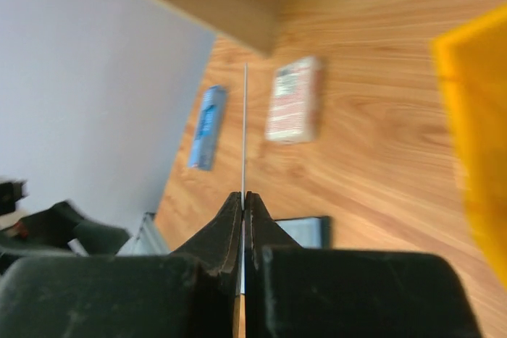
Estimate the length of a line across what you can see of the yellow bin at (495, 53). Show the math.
Real span ~ 16.0 cm
Opposite edges: (493, 11), (493, 268)
Apparent span = 268 - 11 = 257 px
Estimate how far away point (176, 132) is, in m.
0.797
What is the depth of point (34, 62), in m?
0.616
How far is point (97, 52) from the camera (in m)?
0.663
